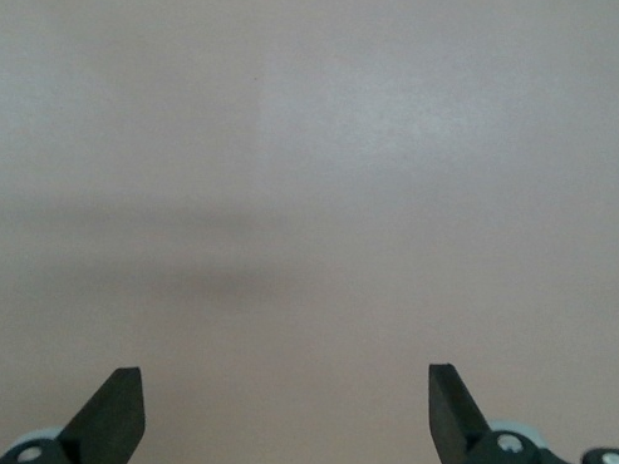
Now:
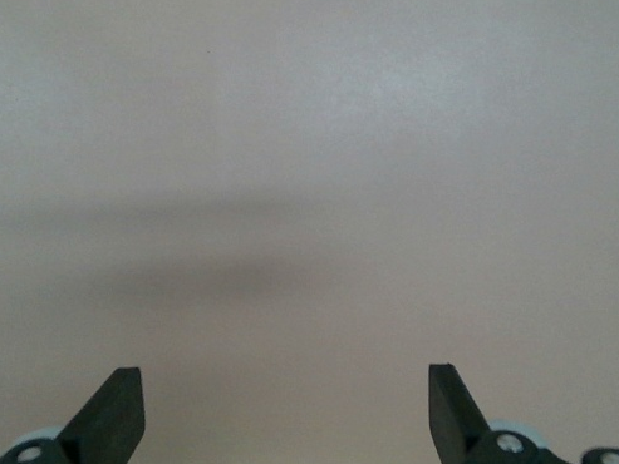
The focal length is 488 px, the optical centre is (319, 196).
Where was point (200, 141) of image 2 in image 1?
[238, 164]
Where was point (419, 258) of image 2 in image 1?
[443, 299]
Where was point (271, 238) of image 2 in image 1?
[299, 266]
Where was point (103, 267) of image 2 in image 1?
[127, 281]
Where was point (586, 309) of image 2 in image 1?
[602, 362]
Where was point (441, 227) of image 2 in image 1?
[466, 269]
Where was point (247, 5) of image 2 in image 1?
[298, 37]
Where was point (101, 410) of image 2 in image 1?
on the gripper
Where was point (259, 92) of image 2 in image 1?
[301, 121]
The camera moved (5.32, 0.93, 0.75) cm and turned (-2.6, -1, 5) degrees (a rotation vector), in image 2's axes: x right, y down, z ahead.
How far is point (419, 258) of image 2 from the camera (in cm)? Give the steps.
Same point in image 1: (443, 299)
Lens distortion: small
With the camera's turn undone = (443, 299) rotated by (2.6, 1, -5) degrees = (459, 265)
Disparity in x = 459 - 419 = 40 px
Pixels from centre = 459 - 319 = 140 px
Depth = (focal length · move right - pixels from centre · move ahead) / disparity = (488 · 5.32 - 140 · 0.75) / 40 = (2596.16 - 105) / 40 = 2491.16 / 40 = 62.3 cm
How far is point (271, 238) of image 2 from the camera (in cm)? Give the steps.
Same point in image 1: (299, 266)
Lens distortion: small
With the camera's turn undone = (299, 266) rotated by (2.6, 1, -5) degrees = (313, 245)
Disparity in x = 313 - 271 = 42 px
Pixels from centre = 313 - 319 = -6 px
Depth = (focal length · move right - pixels from centre · move ahead) / disparity = (488 · 5.32 - (-6) · 0.75) / 42 = (2596.16 - (-4.5)) / 42 = 2600.66 / 42 = 61.9 cm
